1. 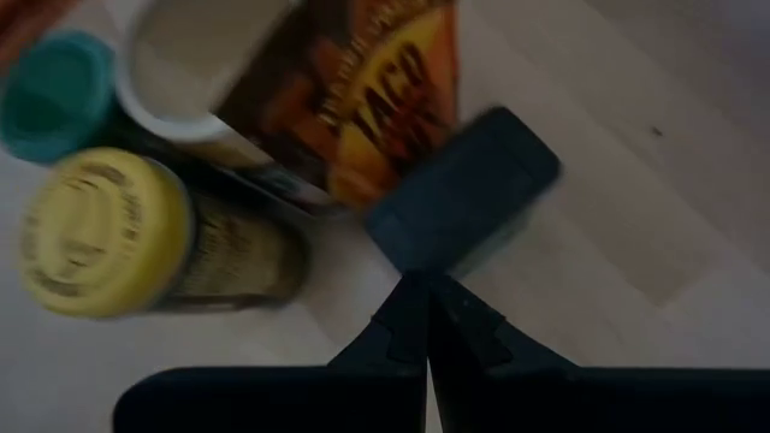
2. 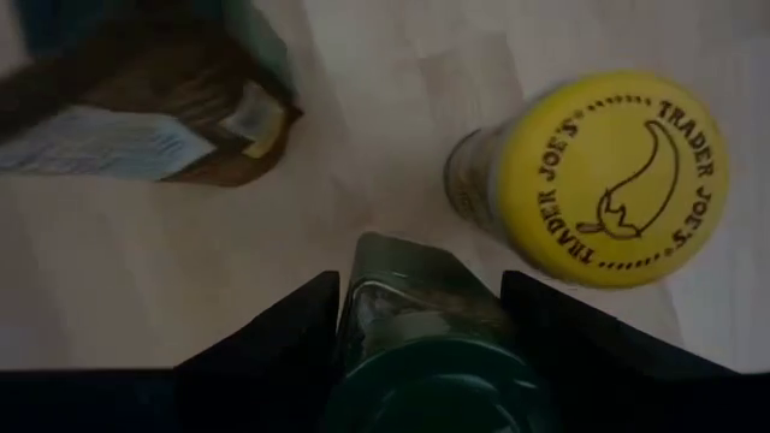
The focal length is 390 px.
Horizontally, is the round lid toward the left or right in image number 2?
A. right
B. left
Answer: A
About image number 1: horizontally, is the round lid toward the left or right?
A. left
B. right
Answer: A
